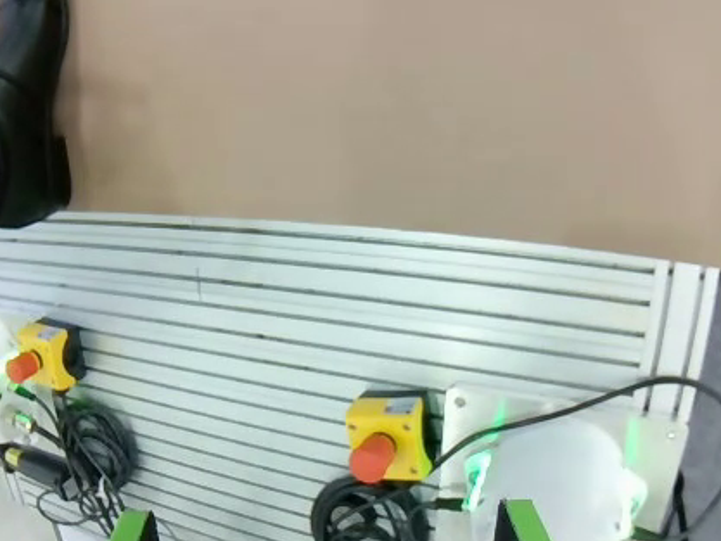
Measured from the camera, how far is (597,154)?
14.81 inches

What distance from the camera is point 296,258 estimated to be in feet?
2.088

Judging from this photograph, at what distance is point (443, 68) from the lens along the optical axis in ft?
1.294

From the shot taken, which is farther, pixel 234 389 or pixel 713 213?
pixel 234 389

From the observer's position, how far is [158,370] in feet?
2.506

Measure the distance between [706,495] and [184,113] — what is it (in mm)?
1428

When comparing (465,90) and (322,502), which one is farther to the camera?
(322,502)

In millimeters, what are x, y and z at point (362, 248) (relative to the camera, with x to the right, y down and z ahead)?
(2, -22, 607)

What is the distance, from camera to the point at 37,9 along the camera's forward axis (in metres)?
0.448

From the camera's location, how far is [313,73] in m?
0.427

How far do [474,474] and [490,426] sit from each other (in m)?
0.051

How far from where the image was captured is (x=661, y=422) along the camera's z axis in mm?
535

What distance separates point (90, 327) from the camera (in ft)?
2.575

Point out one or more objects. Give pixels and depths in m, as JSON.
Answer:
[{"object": "yellow button boxes", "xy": [388, 438], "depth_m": 0.583}]

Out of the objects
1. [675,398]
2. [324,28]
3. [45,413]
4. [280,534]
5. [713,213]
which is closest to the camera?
[713,213]

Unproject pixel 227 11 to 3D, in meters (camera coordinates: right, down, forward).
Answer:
(-0.096, -0.195, 0.434)

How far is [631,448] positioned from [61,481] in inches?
31.94

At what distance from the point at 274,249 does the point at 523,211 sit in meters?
0.311
